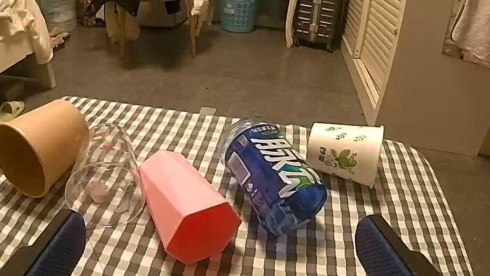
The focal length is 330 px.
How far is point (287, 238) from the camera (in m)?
0.29
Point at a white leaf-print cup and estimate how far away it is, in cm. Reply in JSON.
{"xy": [346, 154], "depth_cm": 32.5}
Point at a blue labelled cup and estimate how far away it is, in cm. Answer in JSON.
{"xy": [275, 175], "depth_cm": 26.8}
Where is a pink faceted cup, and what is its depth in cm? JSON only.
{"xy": [188, 212], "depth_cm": 23.1}
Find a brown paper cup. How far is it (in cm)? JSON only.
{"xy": [38, 148], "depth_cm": 27.0}
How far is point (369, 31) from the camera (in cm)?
170.1
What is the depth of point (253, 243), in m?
0.28
